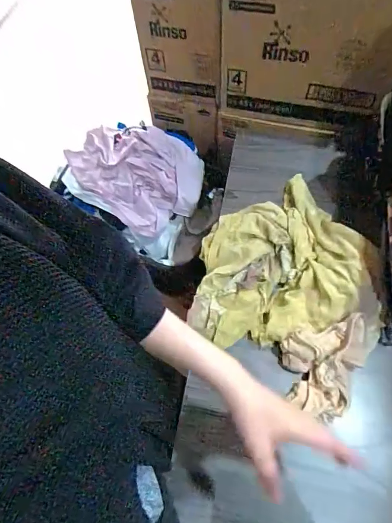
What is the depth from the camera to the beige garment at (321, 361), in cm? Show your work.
Opposite edges: (330, 327), (330, 423)
Actual size across the line of sight ≈ 15.5 cm
Size in pixels = 423 - 327 = 96 px
Focal length ≈ 360 px
Distance from the camera = focal length × actual size / size in pixels = 360 × 15.5 / 96 = 58.1 cm
